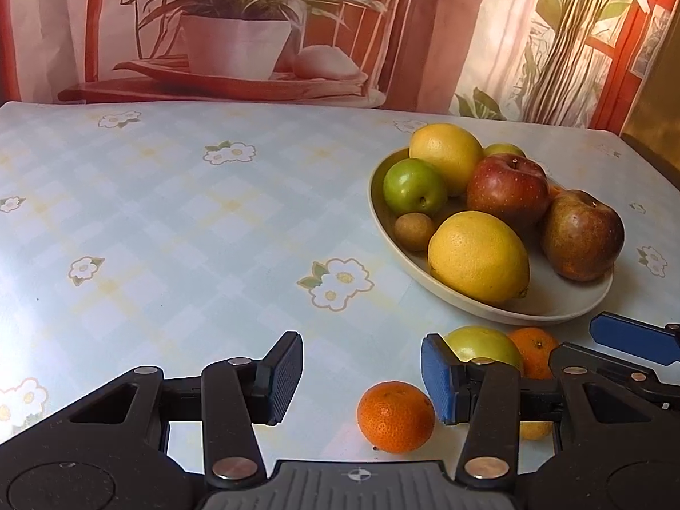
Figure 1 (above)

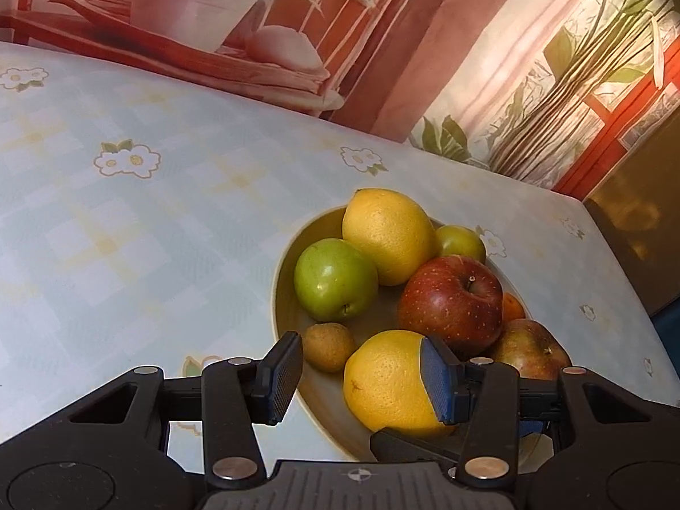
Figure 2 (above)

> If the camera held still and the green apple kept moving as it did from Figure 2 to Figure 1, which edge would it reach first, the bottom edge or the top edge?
the top edge
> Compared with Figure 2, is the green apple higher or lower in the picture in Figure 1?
higher
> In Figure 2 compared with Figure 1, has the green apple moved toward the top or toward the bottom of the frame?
toward the bottom
